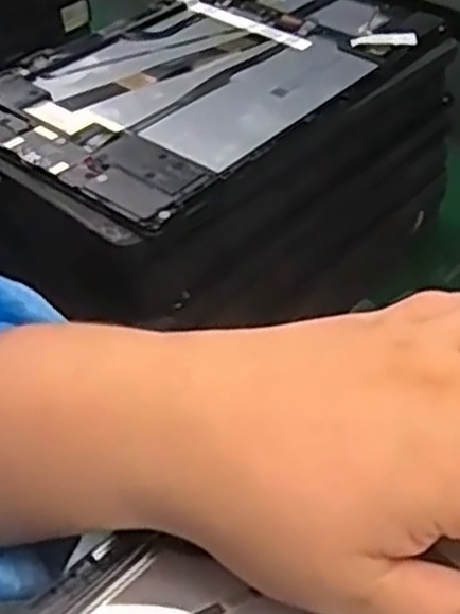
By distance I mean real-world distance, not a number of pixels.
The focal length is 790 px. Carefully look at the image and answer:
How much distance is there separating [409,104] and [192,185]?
0.16 metres

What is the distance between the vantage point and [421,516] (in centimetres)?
20.3

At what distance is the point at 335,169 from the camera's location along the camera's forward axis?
15.47 inches

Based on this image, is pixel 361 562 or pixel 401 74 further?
pixel 401 74

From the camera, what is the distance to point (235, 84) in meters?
0.39

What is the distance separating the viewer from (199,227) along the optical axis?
0.33 meters

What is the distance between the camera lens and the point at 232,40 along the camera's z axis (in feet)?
1.41

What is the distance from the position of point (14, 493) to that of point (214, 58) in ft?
0.86

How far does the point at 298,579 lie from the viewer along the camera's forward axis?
0.21 m

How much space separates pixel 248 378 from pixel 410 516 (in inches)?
2.16

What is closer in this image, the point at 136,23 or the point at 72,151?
the point at 72,151

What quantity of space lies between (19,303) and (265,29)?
0.25 meters

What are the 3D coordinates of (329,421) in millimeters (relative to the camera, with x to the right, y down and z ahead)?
(26, 29, 209)

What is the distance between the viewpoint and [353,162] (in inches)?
15.91

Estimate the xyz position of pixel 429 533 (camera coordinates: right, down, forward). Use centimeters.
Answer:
(5.1, 5.7, 20.5)

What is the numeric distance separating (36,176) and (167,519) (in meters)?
0.17

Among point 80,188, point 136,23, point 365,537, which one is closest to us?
point 365,537

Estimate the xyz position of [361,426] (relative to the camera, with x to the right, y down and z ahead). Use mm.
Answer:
(34, 30, 207)

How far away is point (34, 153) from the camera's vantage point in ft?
1.12

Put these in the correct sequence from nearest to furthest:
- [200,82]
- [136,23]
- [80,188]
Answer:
1. [80,188]
2. [200,82]
3. [136,23]

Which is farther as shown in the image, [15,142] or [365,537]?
[15,142]

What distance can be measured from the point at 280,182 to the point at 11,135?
12.1 centimetres

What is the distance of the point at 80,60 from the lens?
413 mm
